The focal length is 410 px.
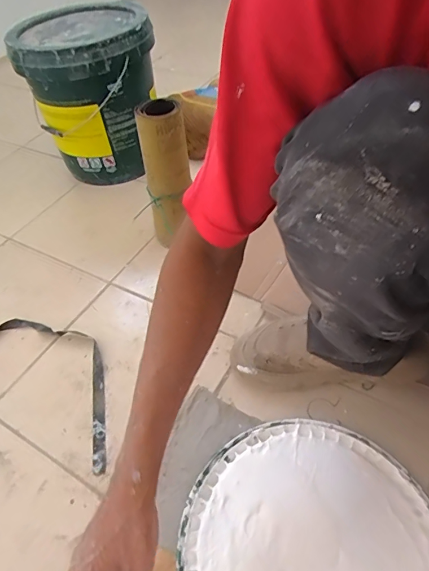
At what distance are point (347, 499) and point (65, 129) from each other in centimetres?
87.3

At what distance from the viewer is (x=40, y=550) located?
515 mm

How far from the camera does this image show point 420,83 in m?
0.20

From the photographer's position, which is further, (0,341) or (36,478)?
(0,341)

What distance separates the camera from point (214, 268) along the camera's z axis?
0.42 meters

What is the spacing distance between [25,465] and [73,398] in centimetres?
11.2

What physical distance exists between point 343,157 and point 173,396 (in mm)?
290

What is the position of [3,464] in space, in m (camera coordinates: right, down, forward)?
(-0.298, 0.252, 0.583)

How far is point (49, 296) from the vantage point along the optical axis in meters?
0.81

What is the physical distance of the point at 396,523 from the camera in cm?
49.3

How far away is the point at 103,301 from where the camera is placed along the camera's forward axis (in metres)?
0.79

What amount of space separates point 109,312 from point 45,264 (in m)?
0.21

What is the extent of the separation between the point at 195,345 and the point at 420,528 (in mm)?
346

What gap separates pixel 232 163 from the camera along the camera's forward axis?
33.2 centimetres

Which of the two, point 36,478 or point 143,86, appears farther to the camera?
point 143,86

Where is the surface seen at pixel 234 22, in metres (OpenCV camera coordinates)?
(0.013, -0.173, 0.268)

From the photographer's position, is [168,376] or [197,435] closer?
[168,376]

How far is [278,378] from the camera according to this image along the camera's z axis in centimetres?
63.7

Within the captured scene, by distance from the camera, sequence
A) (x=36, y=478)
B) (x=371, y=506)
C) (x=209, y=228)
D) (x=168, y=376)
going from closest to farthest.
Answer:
(x=209, y=228)
(x=168, y=376)
(x=371, y=506)
(x=36, y=478)

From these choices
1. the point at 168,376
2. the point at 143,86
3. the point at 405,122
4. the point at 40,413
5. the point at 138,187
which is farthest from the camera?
the point at 138,187

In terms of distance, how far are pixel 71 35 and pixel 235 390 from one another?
0.79 m

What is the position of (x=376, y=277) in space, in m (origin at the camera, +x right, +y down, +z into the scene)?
(0.089, -0.004, 0.228)

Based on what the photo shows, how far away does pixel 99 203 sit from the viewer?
3.283ft
